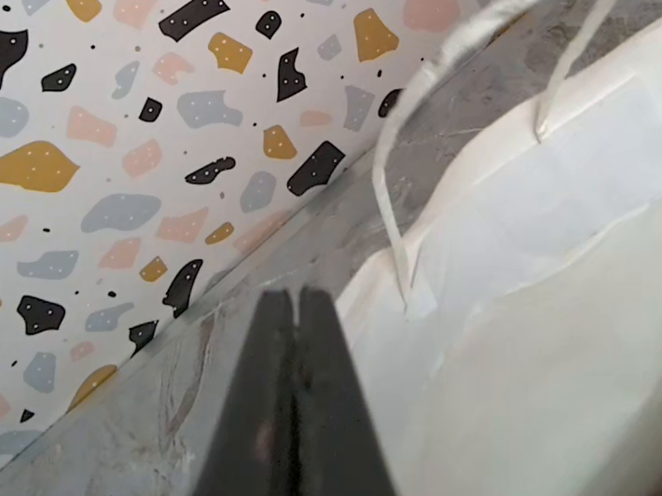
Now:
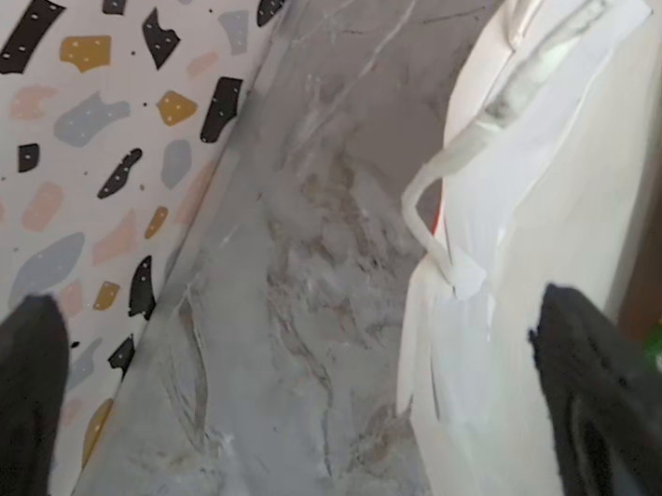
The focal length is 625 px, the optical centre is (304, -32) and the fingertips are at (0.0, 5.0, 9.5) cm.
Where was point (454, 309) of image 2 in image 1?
[400, 323]
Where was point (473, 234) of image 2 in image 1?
[445, 276]
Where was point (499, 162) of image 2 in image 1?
[491, 234]
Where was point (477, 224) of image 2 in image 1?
[452, 272]
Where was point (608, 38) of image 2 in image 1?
[639, 182]
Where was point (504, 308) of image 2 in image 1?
[453, 373]
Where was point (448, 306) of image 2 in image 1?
[396, 317]
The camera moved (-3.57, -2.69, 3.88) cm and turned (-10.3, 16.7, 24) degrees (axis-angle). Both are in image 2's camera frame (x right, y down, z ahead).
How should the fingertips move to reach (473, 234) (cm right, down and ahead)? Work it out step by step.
Same point in image 1: (445, 276)
Lens distortion: small
With the camera's turn undone = (445, 276) rotated by (10.3, -16.7, -24) degrees = (341, 101)
Shift in y = 101 - 234 = -133 px
Pixels from centre = 101 - (-32) = 133 px
Depth = (focal length * move down - pixels from centre * move ahead) / shift = (625 * (-2.69) - 133 * 3.88) / (-133) = (-1681.25 - 516.04) / (-133) = -2197.29 / (-133) = 16.5 cm
Right of the camera: about 4.5 cm
Down from the camera: about 6.6 cm
Offset = (right, down, depth) - fingertips = (4.5, 6.6, 16.5) - (0.0, 5.0, 9.5) = (4.5, 1.6, 7.0) cm
If I closed now, would that point be between the fingertips? no
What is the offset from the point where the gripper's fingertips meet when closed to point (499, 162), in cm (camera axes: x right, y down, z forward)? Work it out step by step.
Same point in image 1: (491, 234)
Lens distortion: small
With the camera's turn undone = (491, 234) rotated by (10.3, -16.7, -24) degrees = (363, 49)
Shift in x = 363 - 499 = -136 px
Pixels from centre = 363 - 304 = 59 px
Depth = (focal length * move right - pixels from centre * move ahead) / shift = (625 * (-3.57) - 59 * 3.88) / (-136) = (-2231.25 - 228.92) / (-136) = -2460.17 / (-136) = 18.1 cm
Right of the camera: about 5.7 cm
Down from the camera: about 5.3 cm
Offset = (right, down, depth) - fingertips = (5.7, 5.3, 18.1) - (0.0, 5.0, 9.5) = (5.7, 0.3, 8.6) cm
If I closed now, would that point be between the fingertips? no
